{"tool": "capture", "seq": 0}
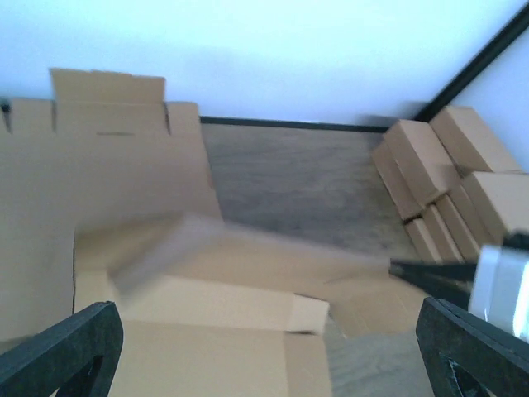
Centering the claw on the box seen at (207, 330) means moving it 0.082m to the left and 0.267m down.
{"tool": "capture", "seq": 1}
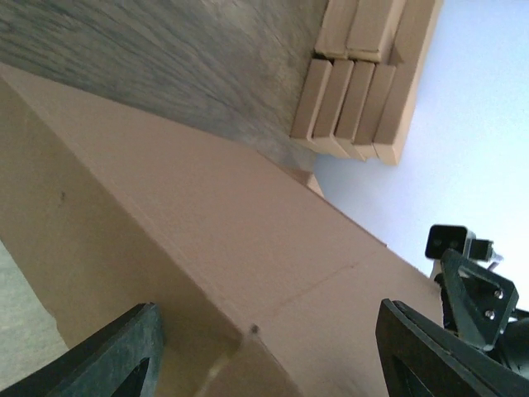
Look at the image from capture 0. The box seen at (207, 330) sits 0.433m from the camera.
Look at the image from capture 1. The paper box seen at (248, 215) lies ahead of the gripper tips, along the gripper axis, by 0.075m.
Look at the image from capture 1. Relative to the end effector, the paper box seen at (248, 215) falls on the left.
